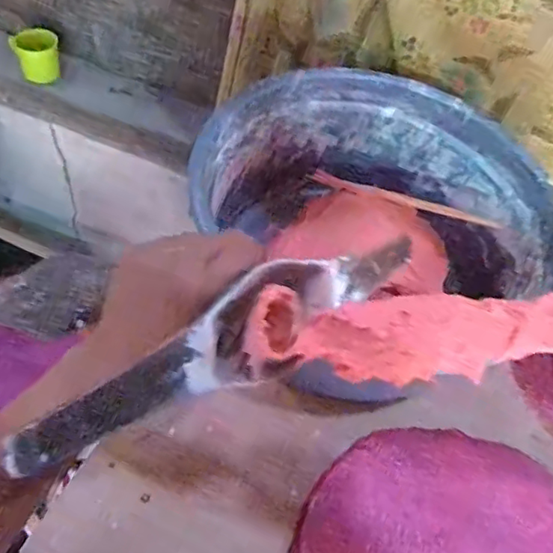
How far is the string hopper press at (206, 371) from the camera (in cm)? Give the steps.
Edge pixels: (5, 468), (411, 242)
True size ≈ 26.1 cm
Size in the image = √((411 − 5)² + (468 − 242)²) = 465 px
Focal length ≈ 580 px
Depth = focal length × true size ÷ size in the image = 580 × 26.1 ÷ 465 = 32.6 cm
